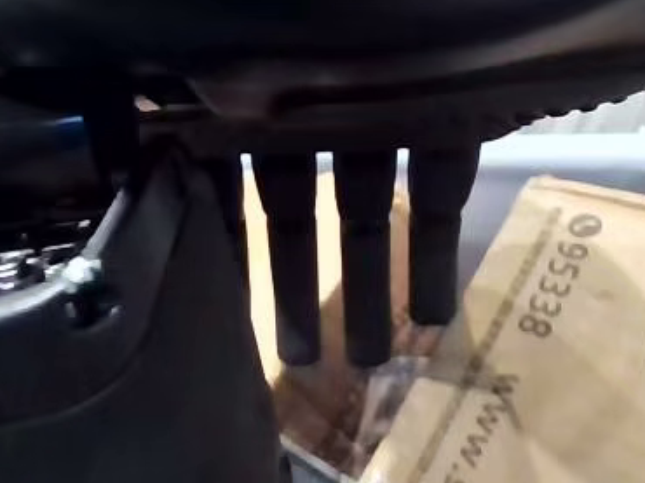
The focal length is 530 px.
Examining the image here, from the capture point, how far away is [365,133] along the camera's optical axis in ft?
0.254

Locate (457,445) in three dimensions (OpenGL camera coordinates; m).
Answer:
(0.033, -0.050, -0.131)

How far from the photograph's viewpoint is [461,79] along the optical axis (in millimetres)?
62

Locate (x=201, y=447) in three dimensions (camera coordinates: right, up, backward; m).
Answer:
(-0.016, -0.026, -0.067)

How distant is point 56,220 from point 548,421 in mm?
118

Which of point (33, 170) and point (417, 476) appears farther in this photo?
point (417, 476)

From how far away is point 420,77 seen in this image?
2.39 inches

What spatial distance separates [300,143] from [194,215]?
22 mm

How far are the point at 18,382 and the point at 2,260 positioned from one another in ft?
0.044

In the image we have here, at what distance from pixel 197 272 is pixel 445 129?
0.041m

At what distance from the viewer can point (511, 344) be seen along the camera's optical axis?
0.143 meters

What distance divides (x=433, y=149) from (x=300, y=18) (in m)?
0.043

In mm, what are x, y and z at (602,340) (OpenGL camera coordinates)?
(70, -25, -137)

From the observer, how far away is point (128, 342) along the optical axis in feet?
0.176

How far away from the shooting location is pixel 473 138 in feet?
0.273

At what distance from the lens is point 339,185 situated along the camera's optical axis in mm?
114

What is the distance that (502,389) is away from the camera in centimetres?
13.6

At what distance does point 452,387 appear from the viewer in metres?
0.141

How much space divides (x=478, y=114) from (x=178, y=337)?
49 mm

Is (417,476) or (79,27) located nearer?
(79,27)

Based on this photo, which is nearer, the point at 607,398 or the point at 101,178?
the point at 101,178
